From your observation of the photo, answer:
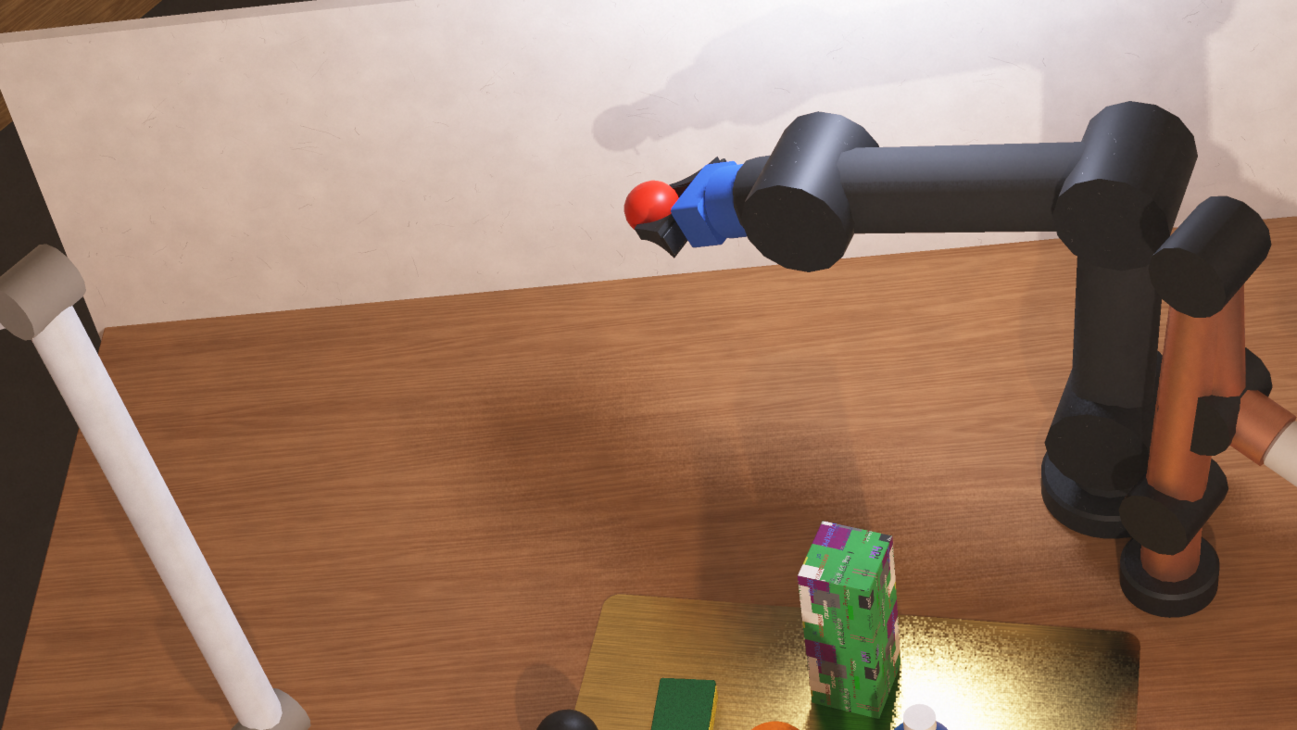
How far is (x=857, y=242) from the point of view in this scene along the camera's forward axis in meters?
2.676

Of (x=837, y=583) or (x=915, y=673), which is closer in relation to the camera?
(x=837, y=583)

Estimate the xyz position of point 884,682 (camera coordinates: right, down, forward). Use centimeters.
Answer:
(23.2, 31.3, 218.2)

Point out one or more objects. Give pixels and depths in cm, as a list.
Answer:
- box (850, 618): 209.5 cm

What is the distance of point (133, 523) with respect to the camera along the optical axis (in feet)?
6.369

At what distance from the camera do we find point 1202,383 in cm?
202.6

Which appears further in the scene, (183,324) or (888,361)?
(183,324)

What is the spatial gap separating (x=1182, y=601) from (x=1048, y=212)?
437 millimetres

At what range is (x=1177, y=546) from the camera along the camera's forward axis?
2160 mm

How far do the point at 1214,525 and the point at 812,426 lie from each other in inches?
17.88

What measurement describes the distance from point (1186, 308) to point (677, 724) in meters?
0.644

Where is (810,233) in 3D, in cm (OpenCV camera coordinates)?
(15.7, -12.7, 215.1)

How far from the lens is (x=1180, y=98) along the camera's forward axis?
2529mm

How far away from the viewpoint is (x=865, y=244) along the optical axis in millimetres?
2678

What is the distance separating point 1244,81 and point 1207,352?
62.7 centimetres

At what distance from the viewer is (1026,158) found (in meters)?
2.080

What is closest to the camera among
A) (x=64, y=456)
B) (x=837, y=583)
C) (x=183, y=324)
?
(x=837, y=583)

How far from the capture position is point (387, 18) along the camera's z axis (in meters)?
2.450
